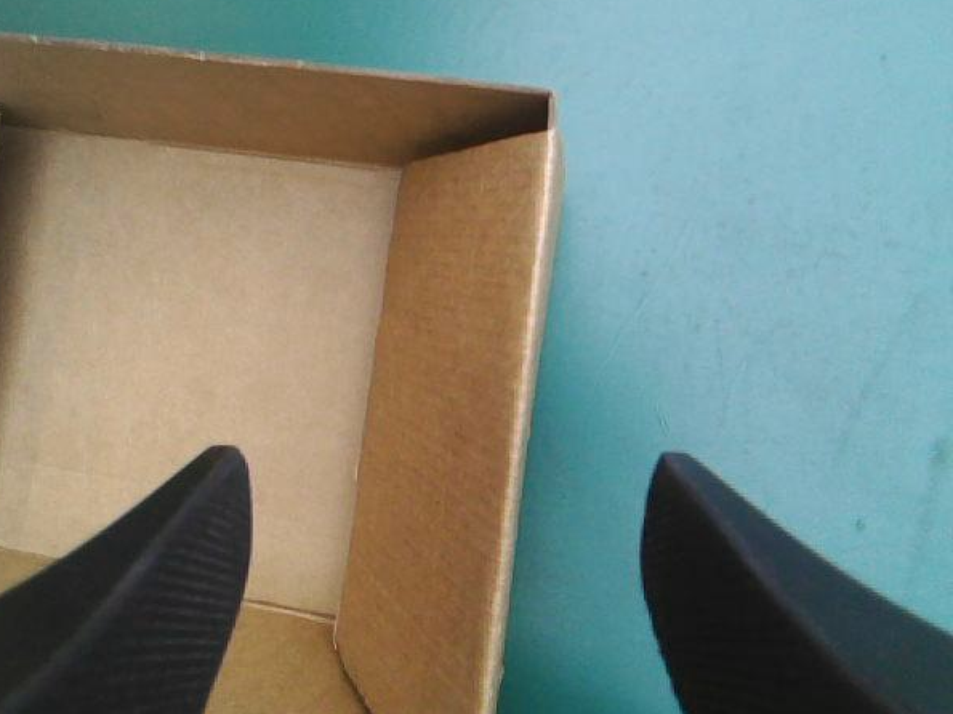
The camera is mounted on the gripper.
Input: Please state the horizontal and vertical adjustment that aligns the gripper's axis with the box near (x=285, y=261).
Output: 6.4 cm left; 2.6 cm down
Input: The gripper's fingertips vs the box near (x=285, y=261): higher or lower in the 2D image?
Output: lower
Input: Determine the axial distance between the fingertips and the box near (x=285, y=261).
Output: around 20.0 cm
